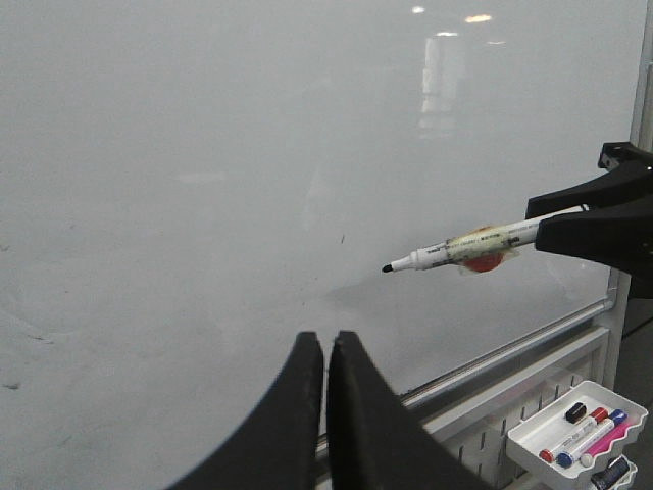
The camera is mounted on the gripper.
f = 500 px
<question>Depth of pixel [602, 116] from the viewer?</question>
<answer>58.3 centimetres.</answer>
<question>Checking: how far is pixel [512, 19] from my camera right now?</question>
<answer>44.6 centimetres.</answer>
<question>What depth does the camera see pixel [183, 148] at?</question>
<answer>29.0 centimetres.</answer>
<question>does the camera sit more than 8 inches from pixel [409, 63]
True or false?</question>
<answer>True.</answer>
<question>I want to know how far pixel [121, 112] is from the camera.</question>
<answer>26.6 centimetres.</answer>
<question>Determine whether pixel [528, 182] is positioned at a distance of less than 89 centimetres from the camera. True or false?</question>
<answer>True.</answer>
